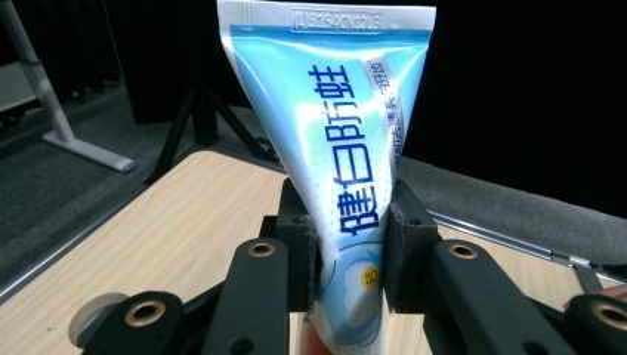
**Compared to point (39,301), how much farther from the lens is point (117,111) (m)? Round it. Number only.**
1.44

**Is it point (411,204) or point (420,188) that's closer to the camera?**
point (411,204)

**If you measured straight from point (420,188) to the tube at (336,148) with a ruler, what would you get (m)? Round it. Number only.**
1.47

